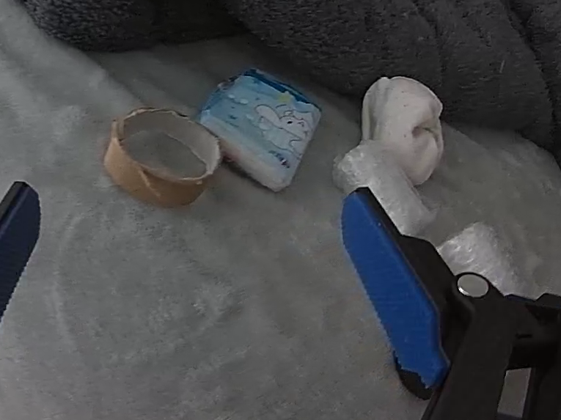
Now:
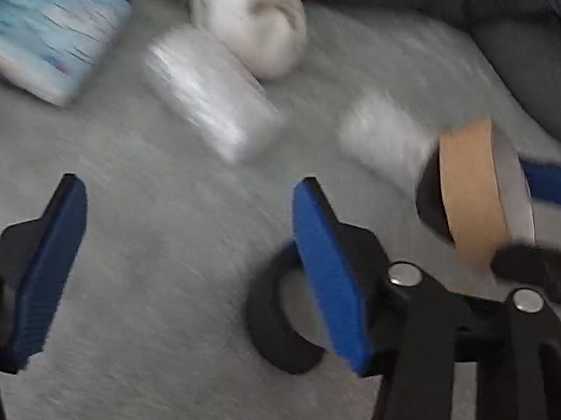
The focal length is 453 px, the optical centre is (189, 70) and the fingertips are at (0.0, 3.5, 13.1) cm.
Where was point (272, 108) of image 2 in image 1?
[425, 210]
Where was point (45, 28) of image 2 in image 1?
[264, 126]
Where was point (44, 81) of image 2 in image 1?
[272, 172]
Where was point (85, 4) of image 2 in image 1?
[291, 109]
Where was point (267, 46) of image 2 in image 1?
[420, 160]
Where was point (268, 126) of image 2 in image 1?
[420, 224]
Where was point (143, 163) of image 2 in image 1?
[332, 242]
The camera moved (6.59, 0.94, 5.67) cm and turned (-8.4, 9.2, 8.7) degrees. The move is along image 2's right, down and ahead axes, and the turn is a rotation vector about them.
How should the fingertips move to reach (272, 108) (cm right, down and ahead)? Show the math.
In image 1: (425, 210)
Lens distortion: too large to triangulate
Depth ≈ 18.1 cm
Right of the camera = (x - centre x) × depth / focal length = (272 - 189) × 18.1 / 453 = 3.3 cm
Down from the camera = (y - centre y) × depth / focal length = (108 - 70) × 18.1 / 453 = 1.5 cm
Offset = (right, down, depth) - fingertips = (3.3, 1.5, 18.1) - (0.0, 3.5, 13.1) = (3.3, -2.0, 5.0) cm
Between the fingers? no
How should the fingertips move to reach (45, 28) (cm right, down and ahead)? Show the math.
In image 1: (264, 126)
Lens distortion: small
With the camera's turn undone = (264, 126) rotated by (8.4, -9.2, -8.7) degrees = (193, 53)
Disparity in x = 193 - 45 = 148 px
Pixels from centre = 193 - 189 = 4 px
Depth = (focal length × move right - pixels from centre × move ahead) / disparity = (453 × 6.59 - 4 × 5.67) / 148 = (2985.27 - 22.68) / 148 = 2962.59 / 148 = 20.0 cm
Right of the camera ≈ -6.7 cm
Down from the camera ≈ -1.9 cm
Offset = (right, down, depth) - fingertips = (-6.7, -1.9, 20.0) - (0.0, 3.5, 13.1) = (-6.7, -5.4, 6.9) cm
Between the fingers? no
